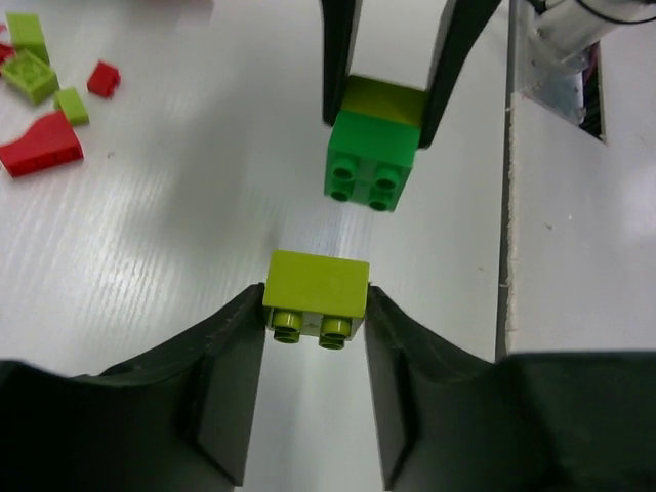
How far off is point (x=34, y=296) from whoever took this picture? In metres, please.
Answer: 0.180 metres
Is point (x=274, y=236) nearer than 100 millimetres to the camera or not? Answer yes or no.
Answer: No
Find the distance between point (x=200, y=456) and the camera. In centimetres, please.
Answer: 7.9 centimetres
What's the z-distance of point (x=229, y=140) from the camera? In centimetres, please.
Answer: 23.8 centimetres
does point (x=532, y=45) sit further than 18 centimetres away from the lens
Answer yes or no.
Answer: Yes
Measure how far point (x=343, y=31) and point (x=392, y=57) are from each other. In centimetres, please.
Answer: 20.3 centimetres
